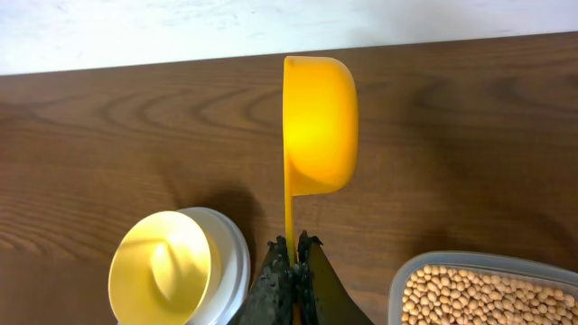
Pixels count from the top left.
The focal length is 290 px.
depth order the point at (128, 25) vs the point at (460, 130) - farther:
point at (128, 25)
measured distance the point at (460, 130) to the point at (128, 25) (cm):
50.0
the point at (560, 250) depth value (cm):
28.0
the point at (563, 35) depth estimate (cm):
35.9
the point at (383, 253) depth from viewpoint (cm):
32.0
Euclidean the point at (51, 242)–the point at (563, 35) (cm):
76.0
range the point at (383, 253) to the point at (560, 250) (cm):
16.3
